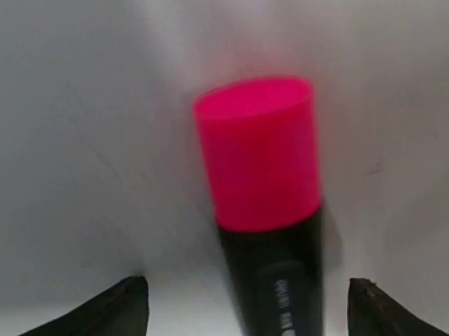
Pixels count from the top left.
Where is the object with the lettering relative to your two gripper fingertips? It is between your two gripper fingertips, resting on a pale surface.
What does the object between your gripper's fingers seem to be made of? Probably plastic
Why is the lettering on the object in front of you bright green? The lettering isn't green; it's a pale white or grey.
